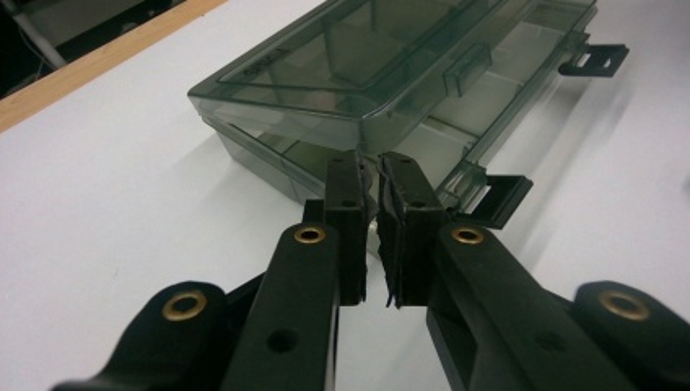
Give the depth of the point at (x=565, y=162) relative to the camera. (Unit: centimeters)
18.4 centimeters
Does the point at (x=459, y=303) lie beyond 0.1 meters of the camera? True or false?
False
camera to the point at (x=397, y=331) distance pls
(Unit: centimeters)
14.3 centimeters
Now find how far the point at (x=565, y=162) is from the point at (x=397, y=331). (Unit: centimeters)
12.6 centimeters
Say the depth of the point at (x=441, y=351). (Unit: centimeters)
7.9 centimeters
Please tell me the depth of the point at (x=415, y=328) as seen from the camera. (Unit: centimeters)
14.3 centimeters
